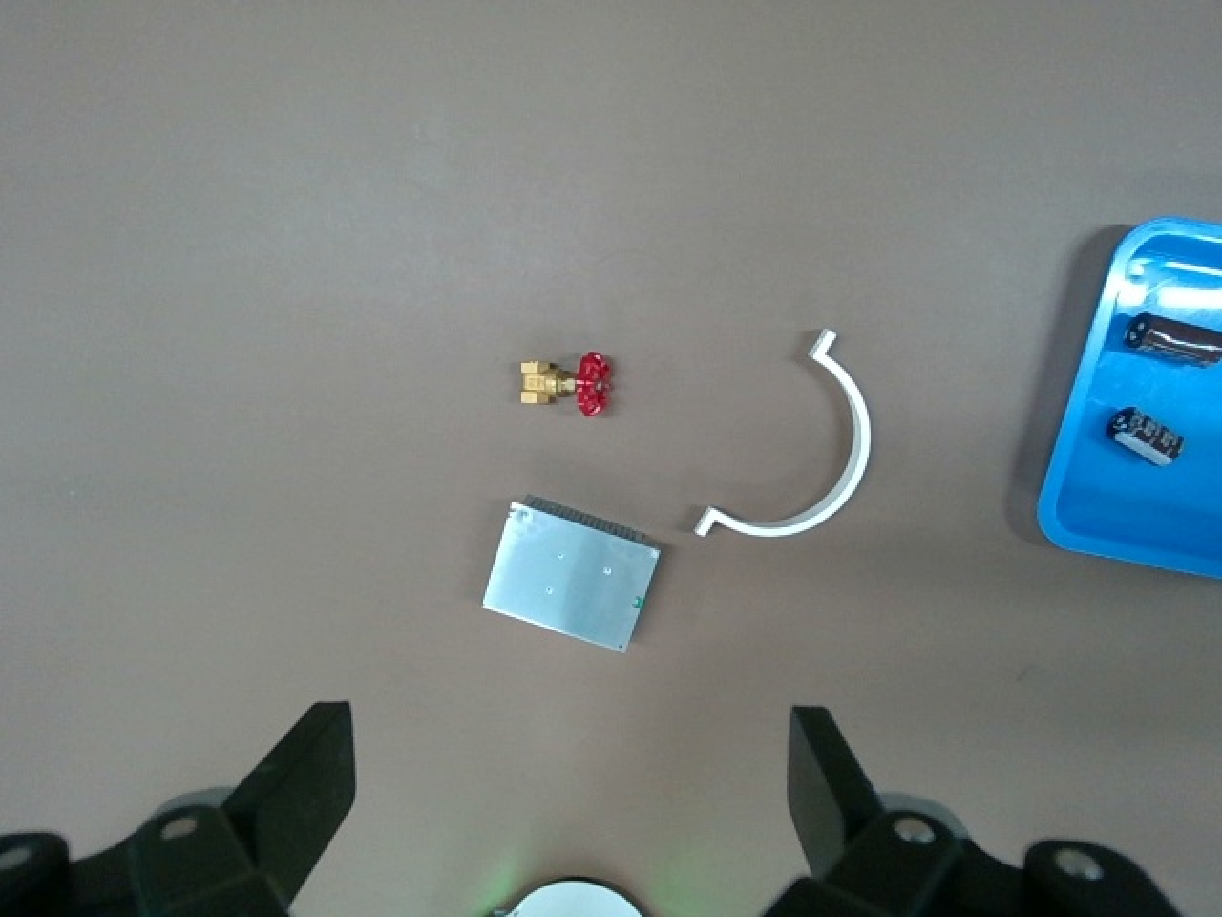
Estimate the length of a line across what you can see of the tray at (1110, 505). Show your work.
Real size ≈ 25.7 cm
Edge pixels: (1129, 234), (1129, 560)
Size in the image = 560 - 234 = 326 px
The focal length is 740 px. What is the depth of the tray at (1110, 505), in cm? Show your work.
Distance = focal length · real size / size in the image = 740 · 25.7 / 326 = 58.3 cm
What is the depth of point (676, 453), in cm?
63.9
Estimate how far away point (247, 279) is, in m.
0.636
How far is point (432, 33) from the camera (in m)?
0.587
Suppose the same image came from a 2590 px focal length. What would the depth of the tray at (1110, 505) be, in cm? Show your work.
Distance = focal length · real size / size in the image = 2590 · 25.7 / 326 = 204.2 cm
